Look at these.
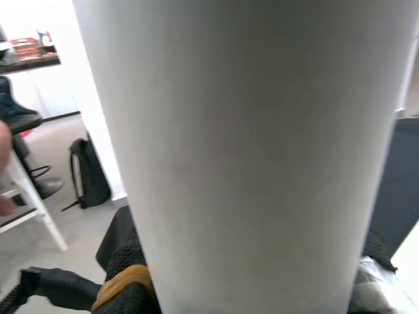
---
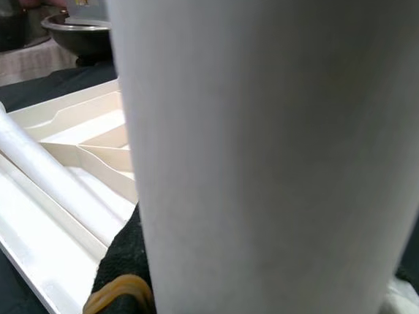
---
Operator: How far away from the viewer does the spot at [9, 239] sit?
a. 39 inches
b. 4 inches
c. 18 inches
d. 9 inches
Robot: d
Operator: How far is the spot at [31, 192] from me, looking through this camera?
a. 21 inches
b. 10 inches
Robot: b
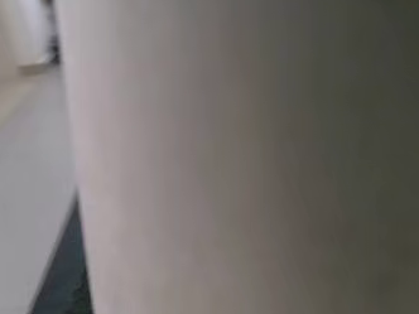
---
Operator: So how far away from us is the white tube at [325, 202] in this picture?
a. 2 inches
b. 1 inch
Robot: a
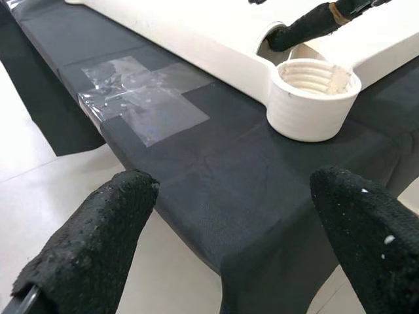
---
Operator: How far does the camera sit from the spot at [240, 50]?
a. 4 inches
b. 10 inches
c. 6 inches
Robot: b
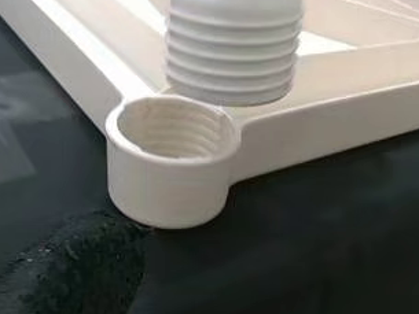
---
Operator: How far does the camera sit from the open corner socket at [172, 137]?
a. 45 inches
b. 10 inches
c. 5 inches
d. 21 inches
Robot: b
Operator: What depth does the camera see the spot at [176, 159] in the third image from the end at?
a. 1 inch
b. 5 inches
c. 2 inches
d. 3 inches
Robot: c
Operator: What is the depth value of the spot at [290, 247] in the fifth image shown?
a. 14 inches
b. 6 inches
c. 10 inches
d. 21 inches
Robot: c
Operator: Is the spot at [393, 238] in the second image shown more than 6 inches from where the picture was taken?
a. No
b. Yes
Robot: a
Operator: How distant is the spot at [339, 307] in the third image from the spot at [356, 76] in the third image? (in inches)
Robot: 1 inch
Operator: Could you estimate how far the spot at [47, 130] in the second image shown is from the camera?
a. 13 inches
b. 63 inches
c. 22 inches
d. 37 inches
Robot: a
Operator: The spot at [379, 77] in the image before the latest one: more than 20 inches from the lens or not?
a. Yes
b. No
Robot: b
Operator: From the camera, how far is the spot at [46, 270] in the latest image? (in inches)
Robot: 3 inches
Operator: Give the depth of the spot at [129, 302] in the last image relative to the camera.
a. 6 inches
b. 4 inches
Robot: b
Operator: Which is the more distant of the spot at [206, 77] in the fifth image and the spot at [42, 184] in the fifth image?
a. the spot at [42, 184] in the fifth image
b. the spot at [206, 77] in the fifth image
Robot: a
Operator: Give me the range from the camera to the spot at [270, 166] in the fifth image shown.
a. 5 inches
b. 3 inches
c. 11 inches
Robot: c
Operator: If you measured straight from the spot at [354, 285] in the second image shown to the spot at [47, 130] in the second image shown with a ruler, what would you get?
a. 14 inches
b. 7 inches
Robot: a
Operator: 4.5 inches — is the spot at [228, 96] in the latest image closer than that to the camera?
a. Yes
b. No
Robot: b
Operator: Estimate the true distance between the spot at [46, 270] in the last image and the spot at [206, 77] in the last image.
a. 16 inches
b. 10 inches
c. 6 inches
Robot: c
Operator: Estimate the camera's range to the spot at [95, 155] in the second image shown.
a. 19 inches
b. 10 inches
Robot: b
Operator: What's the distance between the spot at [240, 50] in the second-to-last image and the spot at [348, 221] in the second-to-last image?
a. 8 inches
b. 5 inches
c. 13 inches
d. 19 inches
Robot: a
